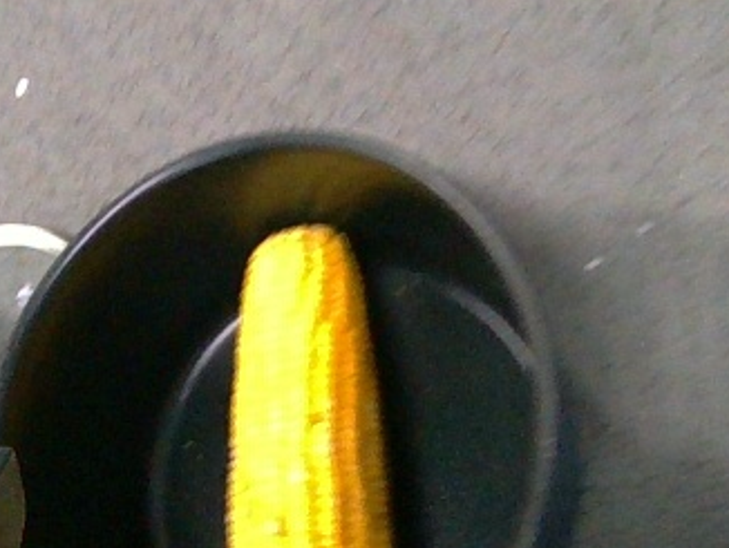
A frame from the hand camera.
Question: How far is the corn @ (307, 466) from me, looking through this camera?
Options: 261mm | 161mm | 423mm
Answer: 261mm

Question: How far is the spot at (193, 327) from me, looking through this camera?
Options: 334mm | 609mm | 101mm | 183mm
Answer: 334mm

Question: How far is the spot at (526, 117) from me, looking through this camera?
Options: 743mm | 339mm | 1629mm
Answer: 339mm

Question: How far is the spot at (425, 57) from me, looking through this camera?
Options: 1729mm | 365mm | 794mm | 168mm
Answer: 365mm

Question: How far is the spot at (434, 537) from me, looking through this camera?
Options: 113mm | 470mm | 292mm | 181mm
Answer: 292mm

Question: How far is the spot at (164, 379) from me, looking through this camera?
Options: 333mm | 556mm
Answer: 333mm

